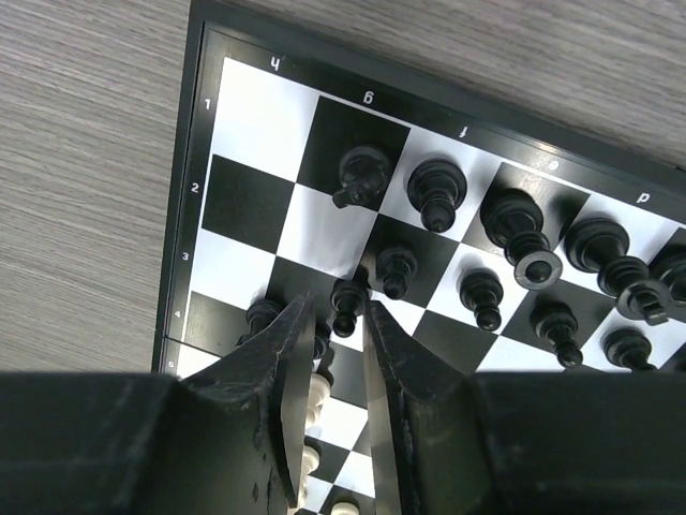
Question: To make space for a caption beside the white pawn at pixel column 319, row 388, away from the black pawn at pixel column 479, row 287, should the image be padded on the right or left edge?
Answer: left

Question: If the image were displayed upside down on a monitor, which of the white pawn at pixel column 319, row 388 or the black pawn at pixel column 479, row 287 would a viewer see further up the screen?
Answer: the white pawn

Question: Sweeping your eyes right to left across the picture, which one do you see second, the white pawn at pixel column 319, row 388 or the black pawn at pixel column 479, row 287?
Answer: the white pawn

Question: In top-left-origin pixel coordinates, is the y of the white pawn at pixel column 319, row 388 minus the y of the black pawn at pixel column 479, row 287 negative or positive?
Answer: positive

